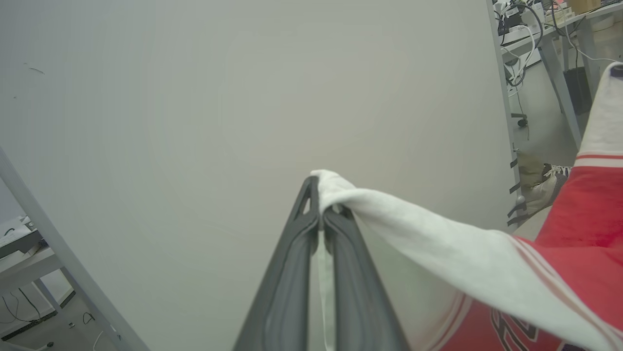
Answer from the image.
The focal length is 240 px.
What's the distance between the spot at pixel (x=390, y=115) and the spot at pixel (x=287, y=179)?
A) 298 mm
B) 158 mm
A) 298 mm
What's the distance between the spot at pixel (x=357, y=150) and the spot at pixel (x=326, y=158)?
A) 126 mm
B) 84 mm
B) 84 mm
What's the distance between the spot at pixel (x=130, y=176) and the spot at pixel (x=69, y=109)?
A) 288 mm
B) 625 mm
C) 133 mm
C) 133 mm
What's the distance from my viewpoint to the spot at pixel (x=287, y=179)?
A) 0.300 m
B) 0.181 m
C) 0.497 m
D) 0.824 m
C) 0.497 m
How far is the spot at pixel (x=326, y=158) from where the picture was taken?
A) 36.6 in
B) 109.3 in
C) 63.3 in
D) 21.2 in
D) 21.2 in
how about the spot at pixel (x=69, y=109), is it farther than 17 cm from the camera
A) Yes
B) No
A) Yes
